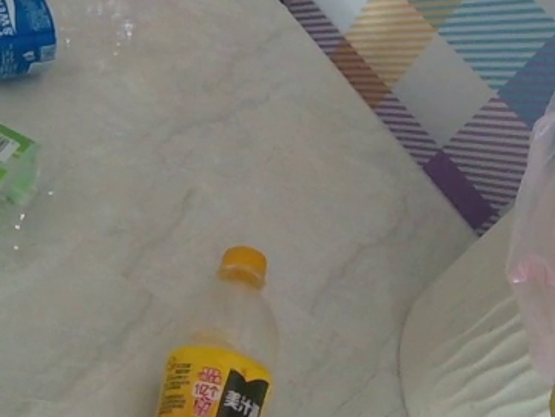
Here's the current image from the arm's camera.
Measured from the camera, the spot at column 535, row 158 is 0.34 m away.
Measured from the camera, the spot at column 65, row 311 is 0.37 m away.
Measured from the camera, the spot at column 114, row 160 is 0.45 m away.
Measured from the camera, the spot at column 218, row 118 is 0.52 m away.
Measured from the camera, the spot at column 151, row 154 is 0.47 m away.
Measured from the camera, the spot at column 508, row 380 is 0.36 m away.
